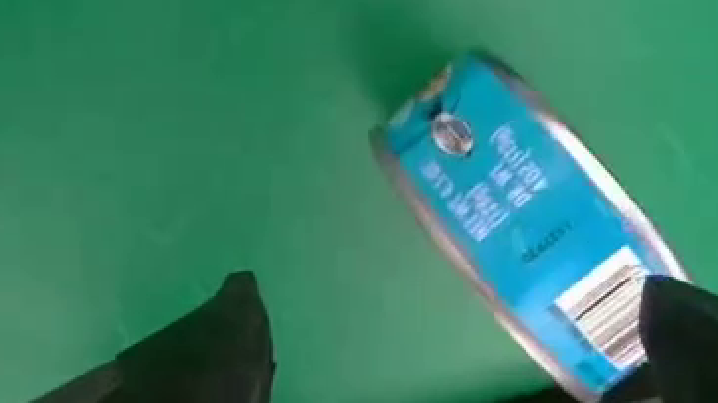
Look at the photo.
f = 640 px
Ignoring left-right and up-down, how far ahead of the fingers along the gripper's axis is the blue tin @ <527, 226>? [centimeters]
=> Approx. 2 cm
